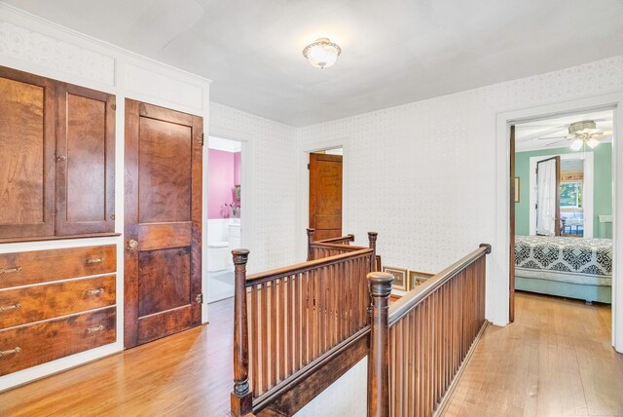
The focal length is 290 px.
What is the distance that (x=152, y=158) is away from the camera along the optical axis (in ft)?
8.99

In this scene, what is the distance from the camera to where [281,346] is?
1868 millimetres

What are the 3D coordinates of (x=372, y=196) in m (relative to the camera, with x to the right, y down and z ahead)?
(0.86, -0.17, 4.18)

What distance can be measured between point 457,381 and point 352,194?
2.74 m

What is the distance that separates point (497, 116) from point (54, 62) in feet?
13.4

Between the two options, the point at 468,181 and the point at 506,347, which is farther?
the point at 468,181

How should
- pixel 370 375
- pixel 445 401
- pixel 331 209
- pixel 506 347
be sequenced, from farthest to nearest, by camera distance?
pixel 331 209 → pixel 506 347 → pixel 445 401 → pixel 370 375

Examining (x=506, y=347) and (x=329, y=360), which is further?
(x=506, y=347)

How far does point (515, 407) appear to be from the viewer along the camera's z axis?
1865 millimetres

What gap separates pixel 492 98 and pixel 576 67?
702 mm

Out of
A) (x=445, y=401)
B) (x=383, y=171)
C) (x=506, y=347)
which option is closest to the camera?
(x=445, y=401)

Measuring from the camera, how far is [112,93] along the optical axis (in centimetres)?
251

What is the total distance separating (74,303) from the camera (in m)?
2.29

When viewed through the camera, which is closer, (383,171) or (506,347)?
(506,347)

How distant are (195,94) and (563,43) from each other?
334cm

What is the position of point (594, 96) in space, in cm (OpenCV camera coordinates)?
(258, -102, 269)

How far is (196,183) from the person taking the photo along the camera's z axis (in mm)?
3068

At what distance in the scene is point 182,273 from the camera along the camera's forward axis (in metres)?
2.95

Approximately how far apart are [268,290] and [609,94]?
3402 mm

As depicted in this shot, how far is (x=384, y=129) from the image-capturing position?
4.06 meters

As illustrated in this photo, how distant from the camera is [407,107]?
383 cm

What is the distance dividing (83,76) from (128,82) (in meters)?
0.33

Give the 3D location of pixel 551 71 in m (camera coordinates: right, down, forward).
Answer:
(2.35, -1.34, 2.89)
